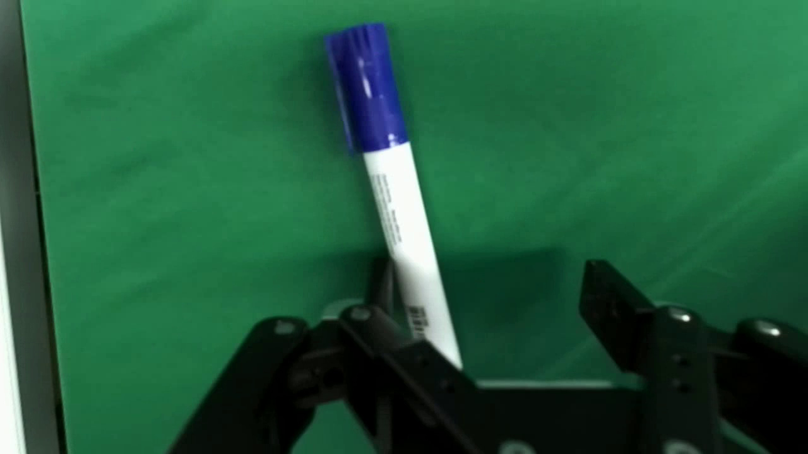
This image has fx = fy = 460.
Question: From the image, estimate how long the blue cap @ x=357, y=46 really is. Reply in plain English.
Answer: The maximum extent of the blue cap @ x=357, y=46 is roughly 36 mm.

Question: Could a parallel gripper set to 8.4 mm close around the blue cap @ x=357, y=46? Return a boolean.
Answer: false

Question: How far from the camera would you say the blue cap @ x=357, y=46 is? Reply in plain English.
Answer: In camera coordinates, the blue cap @ x=357, y=46 has a depth of 137 mm.

